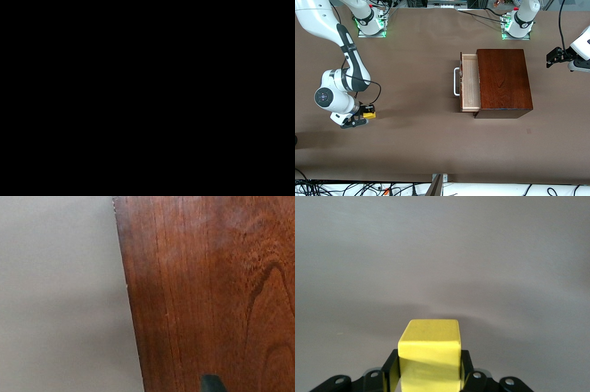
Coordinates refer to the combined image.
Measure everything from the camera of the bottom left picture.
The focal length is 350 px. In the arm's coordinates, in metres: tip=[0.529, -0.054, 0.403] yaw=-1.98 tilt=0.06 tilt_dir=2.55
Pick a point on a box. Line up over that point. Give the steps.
Box: at (252, 302)
Spot straight below the gripper: (117, 253)
Gap right in the picture ≈ 0.146 m
Gap up in the picture ≈ -0.023 m
Picture right, in the arm's axes = (cos(yaw), sin(yaw)) = (cos(-1.98), sin(-1.98)) = (-0.398, -0.917)
Picture up, in the arm's axes = (-sin(yaw), cos(yaw)) = (0.917, -0.398)
Move = gap right * picture right + gap up * picture up = 0.146 * (-0.398, -0.917) + (-0.023) * (0.917, -0.398) = (-0.079, -0.125) m
Target = tip + move = (0.529, -0.054) + (-0.079, -0.125) = (0.450, -0.179) m
Distance to move = sqrt((-0.079)^2 + (-0.125)^2) = 0.148 m
Already lined up (within 0.02 m)? 0.148 >= 0.02, so no
